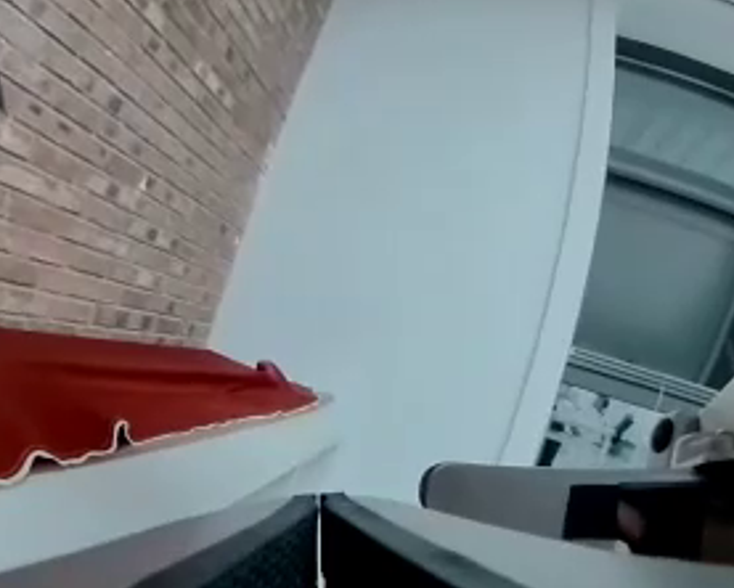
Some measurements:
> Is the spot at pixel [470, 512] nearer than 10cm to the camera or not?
no
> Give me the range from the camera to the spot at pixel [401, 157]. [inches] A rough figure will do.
The camera is 52in from the spot at pixel [401, 157].
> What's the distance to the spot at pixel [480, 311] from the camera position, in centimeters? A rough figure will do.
The spot at pixel [480, 311] sits about 119cm away.
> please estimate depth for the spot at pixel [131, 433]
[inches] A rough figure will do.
The spot at pixel [131, 433] sits about 15in away.
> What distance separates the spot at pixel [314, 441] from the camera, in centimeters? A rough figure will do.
84cm or so.
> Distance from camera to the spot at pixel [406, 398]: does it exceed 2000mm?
no
